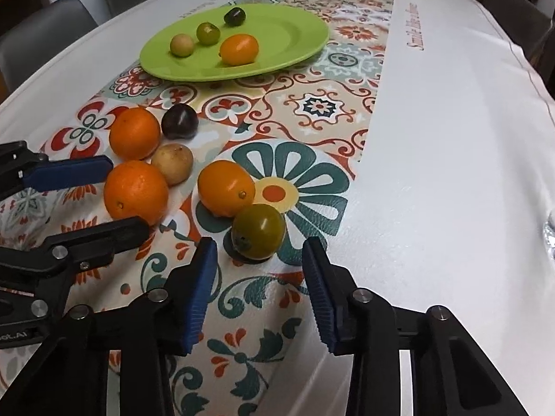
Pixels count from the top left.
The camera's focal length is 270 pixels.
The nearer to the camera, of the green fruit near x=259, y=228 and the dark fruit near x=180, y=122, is the green fruit.
